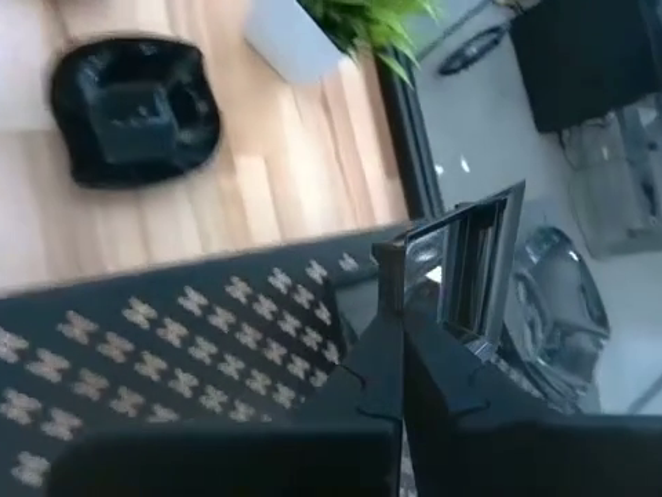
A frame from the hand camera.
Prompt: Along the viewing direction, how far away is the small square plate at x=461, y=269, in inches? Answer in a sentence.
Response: The depth of the small square plate at x=461, y=269 is 5.3 inches.

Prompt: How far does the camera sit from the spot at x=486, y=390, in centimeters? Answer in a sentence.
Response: The spot at x=486, y=390 appears at a camera distance of 6.5 centimeters.

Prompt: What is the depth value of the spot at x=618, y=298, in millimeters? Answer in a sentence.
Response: The spot at x=618, y=298 sits 2497 millimeters from the camera.

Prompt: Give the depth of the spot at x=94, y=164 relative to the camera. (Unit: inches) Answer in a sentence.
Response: Relative to the camera, the spot at x=94, y=164 sits at a depth of 9.4 inches.

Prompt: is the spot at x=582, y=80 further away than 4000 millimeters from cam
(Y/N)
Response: N.

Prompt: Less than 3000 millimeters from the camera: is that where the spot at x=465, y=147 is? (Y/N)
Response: Y.

